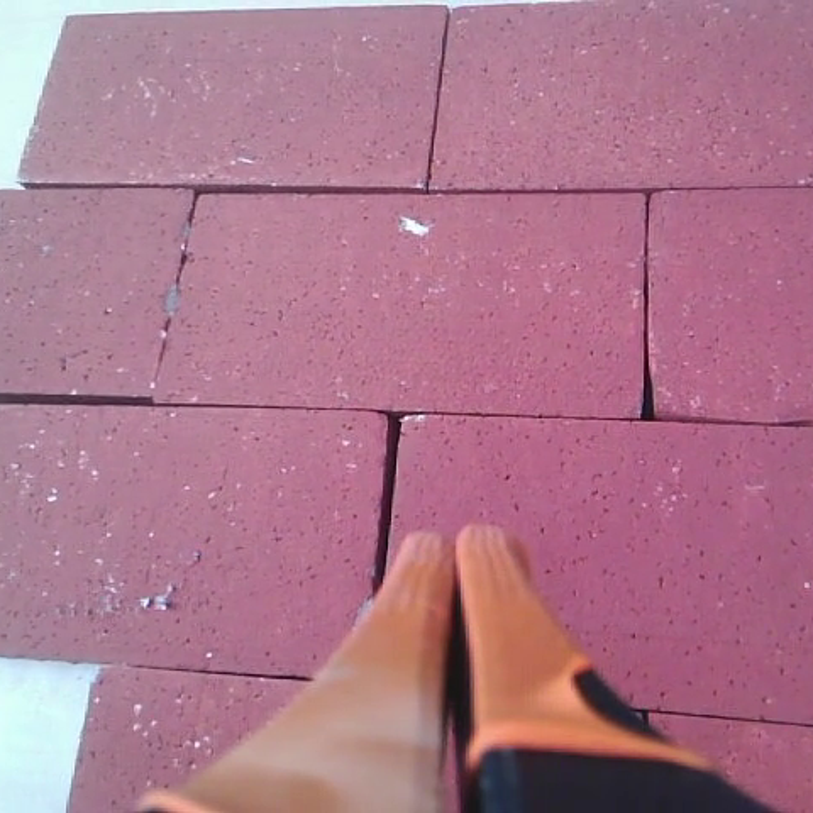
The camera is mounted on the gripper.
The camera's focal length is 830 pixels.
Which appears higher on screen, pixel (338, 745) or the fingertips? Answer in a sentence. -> The fingertips are higher in the photo.
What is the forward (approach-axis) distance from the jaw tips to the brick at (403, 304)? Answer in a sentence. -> For the fingertips to be even with the brick at (403, 304), the arm must advance 299 mm.
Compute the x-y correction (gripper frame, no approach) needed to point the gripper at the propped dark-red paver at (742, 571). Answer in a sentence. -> To center the propped dark-red paver at (742, 571) on the tool axis, the gripper moves 119 mm to the right and 128 mm down.
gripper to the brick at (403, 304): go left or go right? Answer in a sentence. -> The brick at (403, 304) is positioned to the gripper's left.
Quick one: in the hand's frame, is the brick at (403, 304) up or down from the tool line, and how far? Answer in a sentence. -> In gripper coordinates, the vertical correction needed to align with the brick at (403, 304) is 42 mm down.
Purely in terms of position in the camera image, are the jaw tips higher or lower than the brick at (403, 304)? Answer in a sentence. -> In the camera image, the jaw tips appear lower than the brick at (403, 304).
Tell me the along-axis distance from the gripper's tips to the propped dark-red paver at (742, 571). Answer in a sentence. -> The forward offset of the propped dark-red paver at (742, 571) from the gripper's fingertips along the tool axis is 194 mm.
